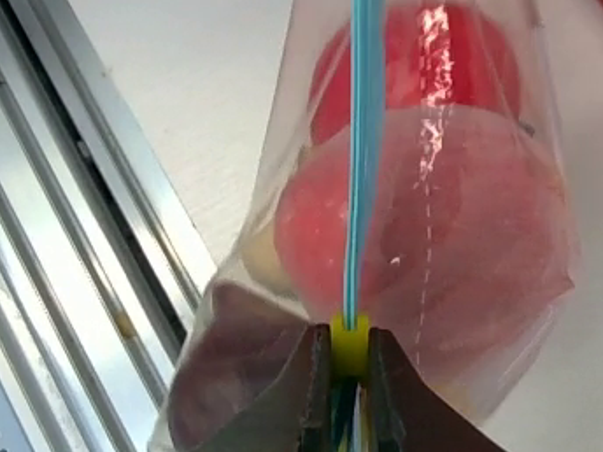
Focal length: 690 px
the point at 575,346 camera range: 330mm
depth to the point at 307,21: 378mm
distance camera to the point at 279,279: 179mm
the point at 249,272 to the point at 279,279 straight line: 13mm
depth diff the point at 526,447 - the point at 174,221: -53mm
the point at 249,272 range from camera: 189mm
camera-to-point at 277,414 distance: 95mm
